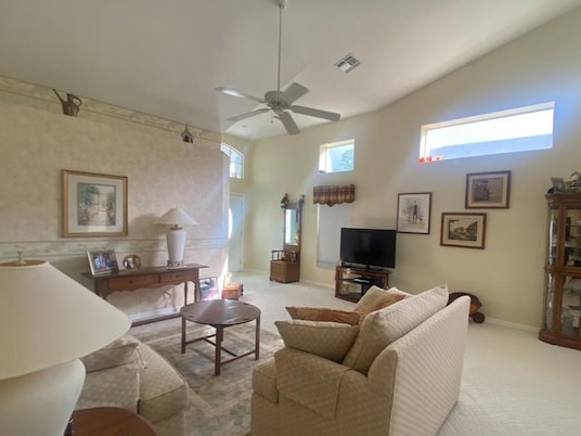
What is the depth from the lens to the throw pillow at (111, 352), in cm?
151.7
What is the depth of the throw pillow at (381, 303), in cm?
216.8
